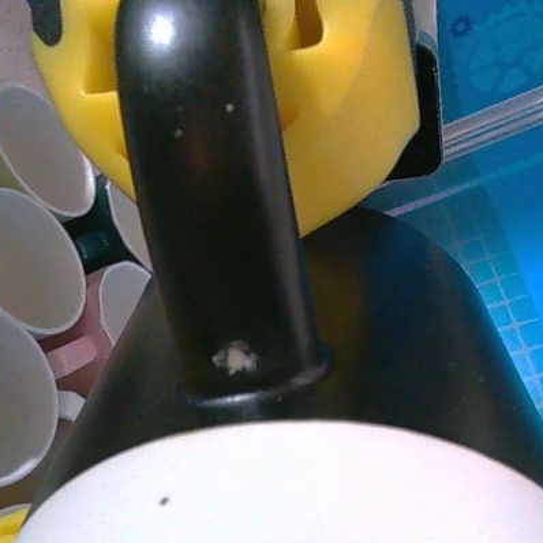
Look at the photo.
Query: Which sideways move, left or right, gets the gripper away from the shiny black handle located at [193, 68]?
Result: right
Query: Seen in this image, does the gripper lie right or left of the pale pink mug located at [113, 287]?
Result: right
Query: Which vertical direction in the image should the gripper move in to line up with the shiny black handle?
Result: up
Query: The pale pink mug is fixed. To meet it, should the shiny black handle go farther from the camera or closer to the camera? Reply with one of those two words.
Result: farther
